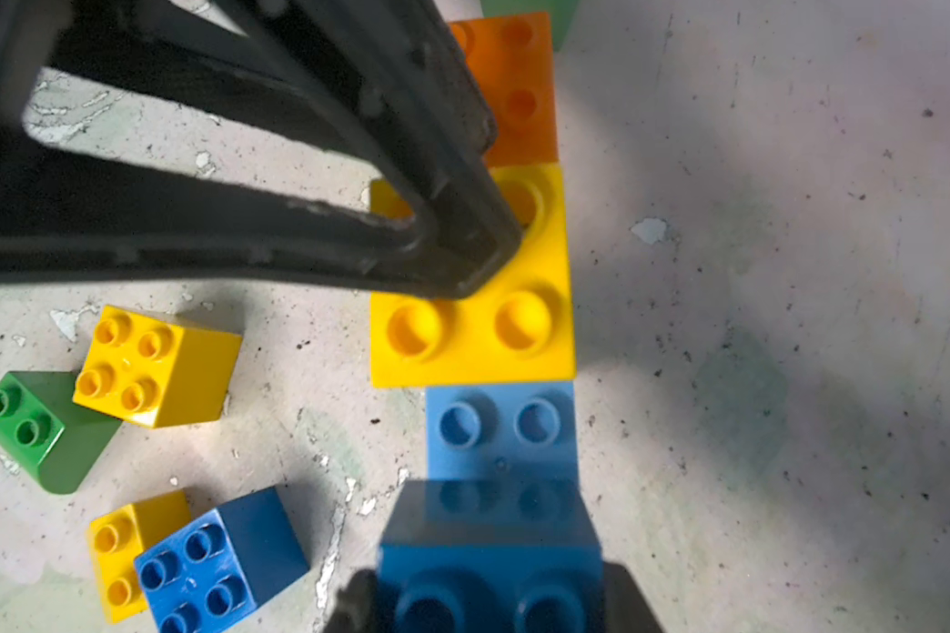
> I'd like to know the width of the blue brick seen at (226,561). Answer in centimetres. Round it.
3 cm.
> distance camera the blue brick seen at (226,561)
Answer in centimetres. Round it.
19 cm.
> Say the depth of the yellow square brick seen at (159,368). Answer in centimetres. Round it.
20 cm.
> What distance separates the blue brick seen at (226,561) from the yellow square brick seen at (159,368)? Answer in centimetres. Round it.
6 cm.
